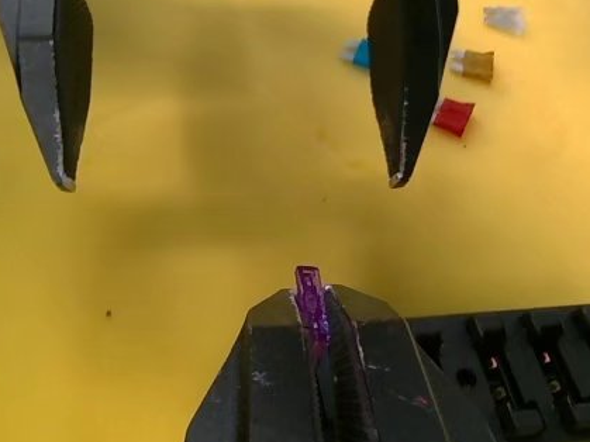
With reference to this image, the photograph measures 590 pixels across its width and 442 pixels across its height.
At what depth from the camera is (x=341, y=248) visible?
0.545 ft

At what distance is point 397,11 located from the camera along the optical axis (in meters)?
0.132

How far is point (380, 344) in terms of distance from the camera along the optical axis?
0.074m

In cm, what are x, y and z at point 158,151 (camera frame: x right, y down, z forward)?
(-4.5, -2.3, 18.0)

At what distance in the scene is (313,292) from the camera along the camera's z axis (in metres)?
0.100

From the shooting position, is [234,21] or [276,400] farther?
[234,21]

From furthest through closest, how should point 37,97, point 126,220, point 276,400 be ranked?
1. point 126,220
2. point 37,97
3. point 276,400

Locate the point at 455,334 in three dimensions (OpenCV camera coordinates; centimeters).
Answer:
(3.8, 2.7, 13.1)

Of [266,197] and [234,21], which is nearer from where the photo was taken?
[266,197]

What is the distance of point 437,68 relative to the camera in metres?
0.127

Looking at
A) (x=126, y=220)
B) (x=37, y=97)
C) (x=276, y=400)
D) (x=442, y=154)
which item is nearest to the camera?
(x=276, y=400)

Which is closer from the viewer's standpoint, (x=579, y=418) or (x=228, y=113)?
(x=579, y=418)

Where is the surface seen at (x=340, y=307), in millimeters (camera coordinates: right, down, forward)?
(7, 14, 87)

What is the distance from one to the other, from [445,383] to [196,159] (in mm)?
129

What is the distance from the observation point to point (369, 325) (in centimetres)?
7.7

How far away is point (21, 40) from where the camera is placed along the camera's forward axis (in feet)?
0.369

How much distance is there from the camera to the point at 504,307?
0.531 ft

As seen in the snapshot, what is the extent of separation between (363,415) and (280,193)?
0.118m

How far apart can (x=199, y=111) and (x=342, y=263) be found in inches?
3.01

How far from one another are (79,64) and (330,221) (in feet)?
0.275

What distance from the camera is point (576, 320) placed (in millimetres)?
138

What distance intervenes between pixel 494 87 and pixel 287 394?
0.197 metres
